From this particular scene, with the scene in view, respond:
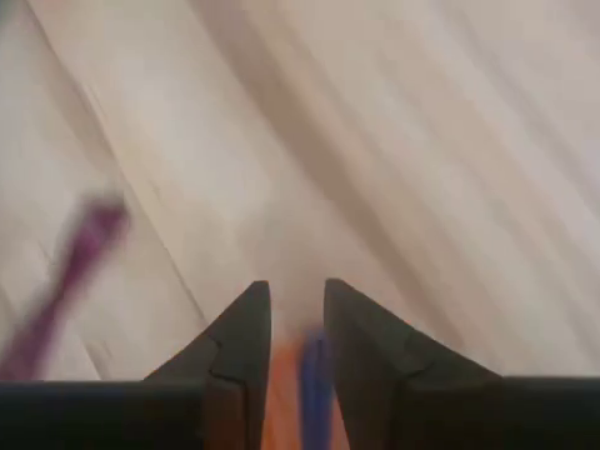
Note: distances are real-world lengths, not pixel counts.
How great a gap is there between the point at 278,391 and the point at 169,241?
0.427 ft

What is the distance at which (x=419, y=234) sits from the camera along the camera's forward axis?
10.97 inches

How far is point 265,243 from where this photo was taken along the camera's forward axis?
0.938ft

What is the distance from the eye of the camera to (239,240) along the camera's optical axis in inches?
11.31

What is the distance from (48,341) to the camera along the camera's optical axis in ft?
0.947

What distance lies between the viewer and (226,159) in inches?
11.58

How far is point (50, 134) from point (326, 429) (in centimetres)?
30.3

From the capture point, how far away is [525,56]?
11.20 inches

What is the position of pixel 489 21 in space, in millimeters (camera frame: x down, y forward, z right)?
(-138, 289, 128)

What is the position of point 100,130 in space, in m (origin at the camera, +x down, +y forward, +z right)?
(-0.074, 0.304, -0.157)

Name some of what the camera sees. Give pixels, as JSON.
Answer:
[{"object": "blue cable", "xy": [310, 388]}]

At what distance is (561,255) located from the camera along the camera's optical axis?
271 mm

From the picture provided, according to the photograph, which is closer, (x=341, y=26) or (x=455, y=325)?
(x=455, y=325)

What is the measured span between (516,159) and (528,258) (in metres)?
0.064

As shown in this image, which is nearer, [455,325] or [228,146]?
[455,325]

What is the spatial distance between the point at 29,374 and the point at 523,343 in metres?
0.346

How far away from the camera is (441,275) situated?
0.275m
